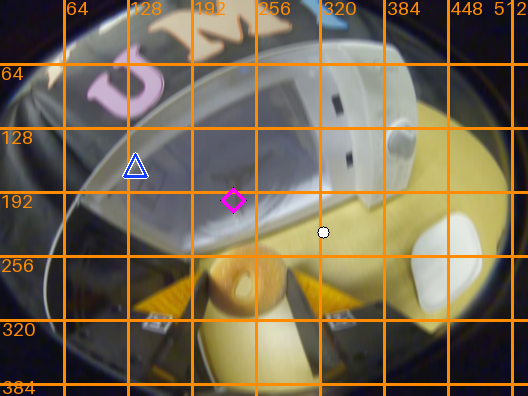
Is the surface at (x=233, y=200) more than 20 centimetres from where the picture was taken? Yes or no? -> yes
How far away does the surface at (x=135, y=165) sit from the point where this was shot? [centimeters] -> 13.6 centimetres
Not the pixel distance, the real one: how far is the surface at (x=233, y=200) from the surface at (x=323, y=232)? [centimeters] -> 16.4 centimetres
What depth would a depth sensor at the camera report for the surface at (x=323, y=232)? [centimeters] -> 25.3 centimetres
